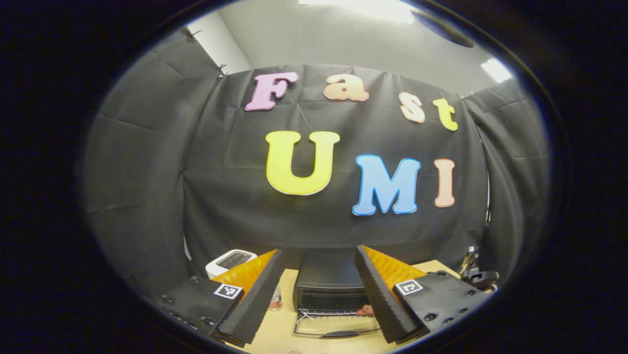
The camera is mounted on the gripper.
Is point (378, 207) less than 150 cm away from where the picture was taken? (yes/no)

yes

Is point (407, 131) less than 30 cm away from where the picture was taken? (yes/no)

no

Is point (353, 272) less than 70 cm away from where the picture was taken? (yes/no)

yes

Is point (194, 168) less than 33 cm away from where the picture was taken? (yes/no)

no

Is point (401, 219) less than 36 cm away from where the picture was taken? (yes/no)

no

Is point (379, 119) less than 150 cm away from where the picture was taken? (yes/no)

yes

